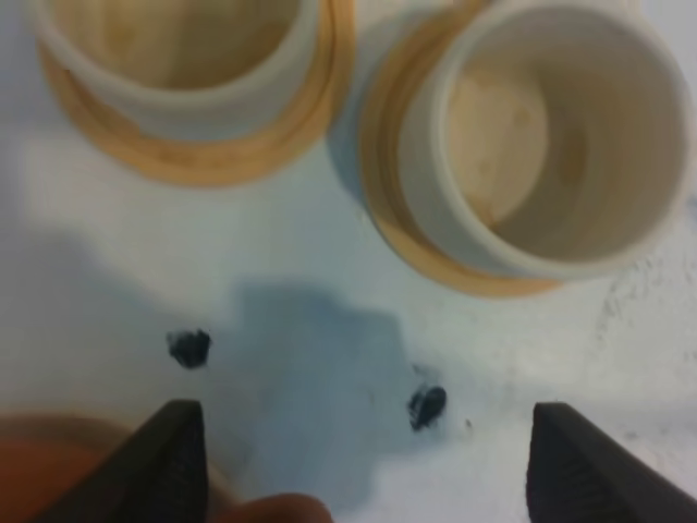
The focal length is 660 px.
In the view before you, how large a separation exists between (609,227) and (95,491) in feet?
0.37

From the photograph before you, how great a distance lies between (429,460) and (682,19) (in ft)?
0.43

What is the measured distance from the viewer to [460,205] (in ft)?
0.42

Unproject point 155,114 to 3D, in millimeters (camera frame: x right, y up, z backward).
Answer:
(-36, 27, -127)

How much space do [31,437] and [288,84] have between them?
0.328ft

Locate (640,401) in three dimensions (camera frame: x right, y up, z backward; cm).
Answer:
(7.6, -3.7, -17.4)

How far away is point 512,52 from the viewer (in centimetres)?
15.2

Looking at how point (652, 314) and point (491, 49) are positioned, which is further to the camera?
point (652, 314)

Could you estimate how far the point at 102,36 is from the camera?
149 millimetres

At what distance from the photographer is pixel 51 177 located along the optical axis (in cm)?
15.7

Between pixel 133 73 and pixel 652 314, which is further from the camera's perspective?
pixel 652 314

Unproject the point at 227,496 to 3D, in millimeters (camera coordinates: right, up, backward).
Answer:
(-29, -58, -163)

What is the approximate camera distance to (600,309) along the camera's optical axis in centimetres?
17.2

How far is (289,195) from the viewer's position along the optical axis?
0.16 m

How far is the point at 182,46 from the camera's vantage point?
0.15m

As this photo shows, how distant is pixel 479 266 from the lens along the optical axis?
0.495 feet

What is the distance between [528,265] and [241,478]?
0.09 metres

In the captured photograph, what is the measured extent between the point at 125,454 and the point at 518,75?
0.400 feet

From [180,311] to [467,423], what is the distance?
77mm

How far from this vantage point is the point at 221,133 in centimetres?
14.5
